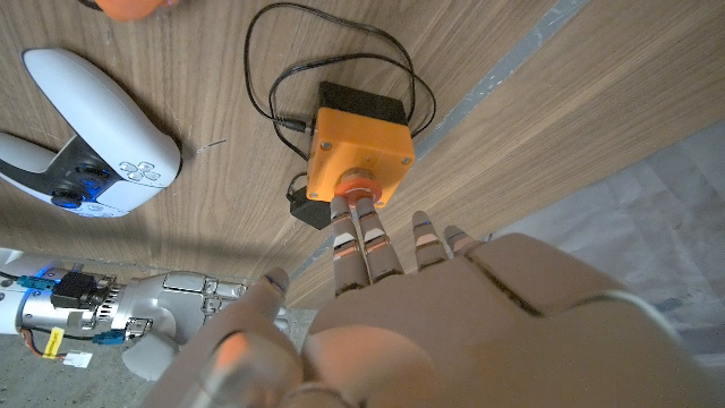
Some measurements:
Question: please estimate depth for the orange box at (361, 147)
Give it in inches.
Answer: 6.6

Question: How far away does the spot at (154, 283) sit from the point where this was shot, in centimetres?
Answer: 32.8

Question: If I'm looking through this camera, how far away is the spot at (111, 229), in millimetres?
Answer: 329

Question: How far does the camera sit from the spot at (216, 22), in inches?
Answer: 6.3

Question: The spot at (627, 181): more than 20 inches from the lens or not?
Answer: no

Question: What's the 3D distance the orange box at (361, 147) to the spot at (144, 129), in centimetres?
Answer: 16.9

